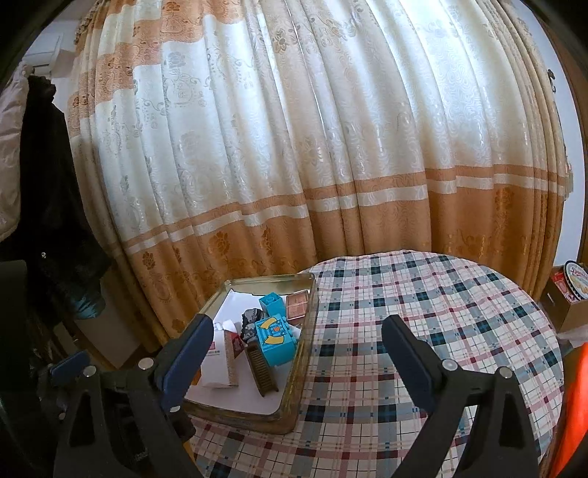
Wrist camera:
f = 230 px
Pixel (372, 103) has a depth from the camera of 43.7 centimetres.
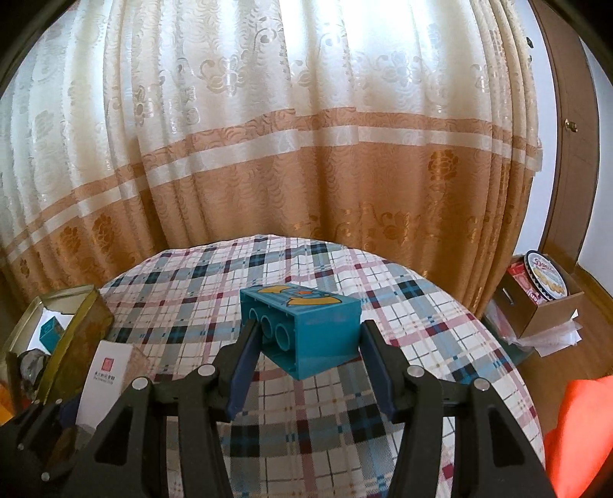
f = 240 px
Pixel (292, 435) has a depth from the camera of 12.5 centimetres.
